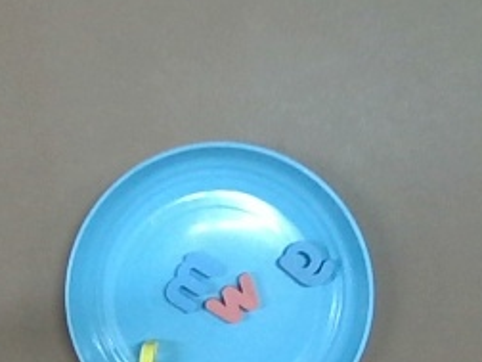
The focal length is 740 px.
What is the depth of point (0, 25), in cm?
49.5
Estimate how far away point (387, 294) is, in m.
0.495
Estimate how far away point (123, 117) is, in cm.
49.6
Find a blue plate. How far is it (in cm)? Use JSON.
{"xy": [222, 271], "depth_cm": 49.6}
